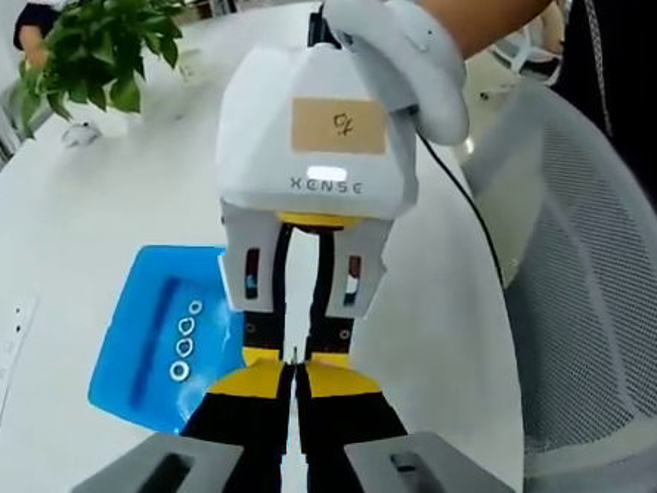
How far does the spot at pixel (549, 291) sit from the blue container at (140, 354)?
16 inches
Looking at this photo, what's the depth of the blue container at (140, 354)?
10 inches
I want to know how far the spot at pixel (197, 238) is from the camera.
14 inches
